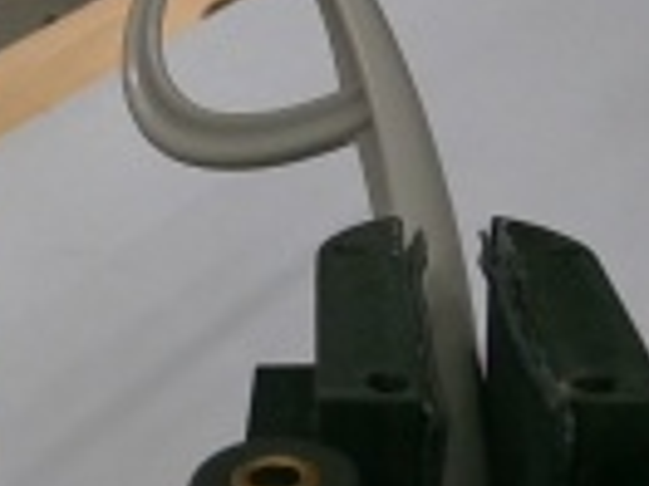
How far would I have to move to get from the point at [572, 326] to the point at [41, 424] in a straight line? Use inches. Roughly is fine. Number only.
14
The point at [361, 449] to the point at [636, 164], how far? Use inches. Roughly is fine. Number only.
17
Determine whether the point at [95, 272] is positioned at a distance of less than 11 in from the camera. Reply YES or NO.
NO
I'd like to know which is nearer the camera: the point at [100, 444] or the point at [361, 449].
point at [361, 449]
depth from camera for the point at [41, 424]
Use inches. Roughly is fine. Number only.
16
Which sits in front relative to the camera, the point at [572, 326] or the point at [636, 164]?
point at [572, 326]
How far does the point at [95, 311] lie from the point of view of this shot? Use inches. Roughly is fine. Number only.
18
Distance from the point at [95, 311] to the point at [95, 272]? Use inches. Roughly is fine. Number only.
1
